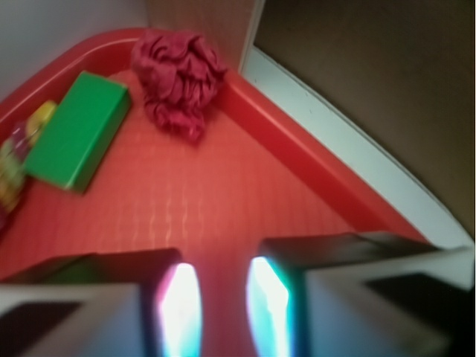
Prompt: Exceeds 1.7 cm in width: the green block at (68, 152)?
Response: yes

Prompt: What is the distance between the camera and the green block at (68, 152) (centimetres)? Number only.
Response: 11.8

